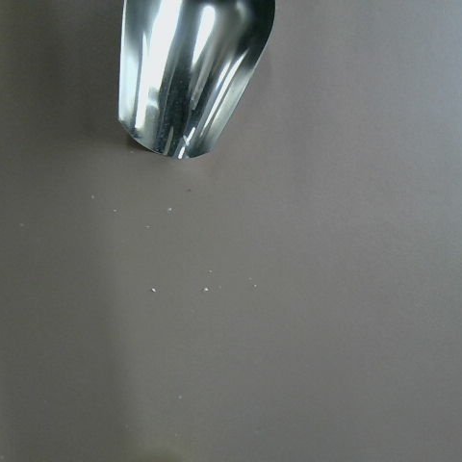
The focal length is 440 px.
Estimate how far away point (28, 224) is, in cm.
32.4
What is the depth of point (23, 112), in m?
0.32
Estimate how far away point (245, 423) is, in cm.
35.5
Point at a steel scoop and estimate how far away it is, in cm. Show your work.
Position in the image: (190, 52)
Endpoints: (120, 75), (248, 80)
Span in pixels = sqrt((248 - 120)**2 + (80 - 75)**2) = 128 px
True span ~ 8.5 cm
Depth = focal length * true span / span in pixels = 440 * 8.5 / 128 = 29.2 cm
